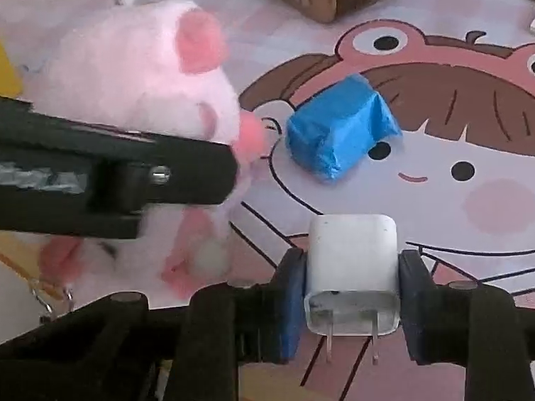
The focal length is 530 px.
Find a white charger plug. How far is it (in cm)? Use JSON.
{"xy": [353, 272], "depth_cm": 12.6}
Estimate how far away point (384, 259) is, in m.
0.129
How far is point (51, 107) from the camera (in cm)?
13.3
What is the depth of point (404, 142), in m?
0.230
